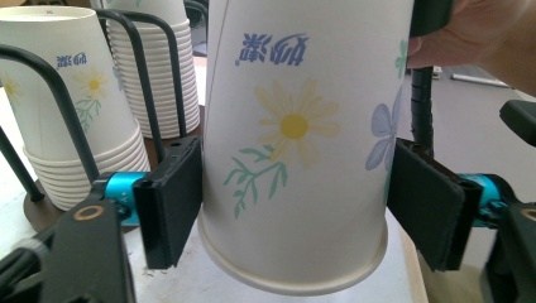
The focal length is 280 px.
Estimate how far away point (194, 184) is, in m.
0.092
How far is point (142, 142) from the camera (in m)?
0.213
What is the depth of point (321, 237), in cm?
7.9
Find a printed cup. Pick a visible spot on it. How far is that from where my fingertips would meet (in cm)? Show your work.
Where the fingertips would meet: at (291, 169), depth ~ 11.4 cm
Printed cup: at (304, 102), depth ~ 7.1 cm
Forward = object depth - fingertip depth = 7.1 - 11.4 = -4.3 cm
Right of the fingertips ~ 0.0 cm
Down from the fingertips ~ -2.0 cm
Total distance = sqrt(forward**2 + right**2 + down**2) = sqrt((-4.3)**2 + 0.0**2 + (-2.0)**2) = 4.7 cm
